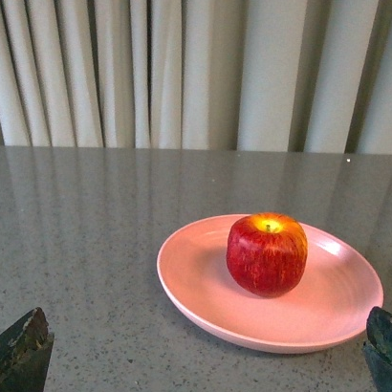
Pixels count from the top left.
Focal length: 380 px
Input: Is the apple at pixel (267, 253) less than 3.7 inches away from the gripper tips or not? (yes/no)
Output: no
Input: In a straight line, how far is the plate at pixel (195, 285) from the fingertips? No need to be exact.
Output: 25 centimetres
